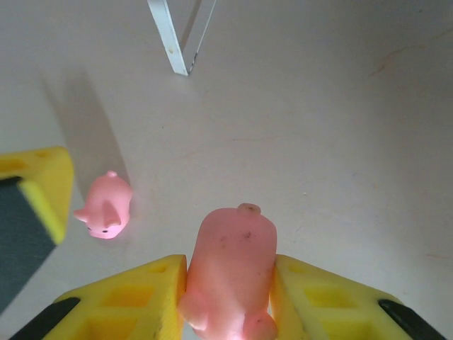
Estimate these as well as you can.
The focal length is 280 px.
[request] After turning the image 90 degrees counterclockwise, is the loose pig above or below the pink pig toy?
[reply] below
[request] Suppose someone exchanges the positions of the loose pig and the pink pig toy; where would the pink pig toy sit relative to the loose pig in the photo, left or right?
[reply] left
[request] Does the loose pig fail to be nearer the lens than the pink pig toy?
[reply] yes
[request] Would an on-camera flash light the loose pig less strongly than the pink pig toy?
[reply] yes
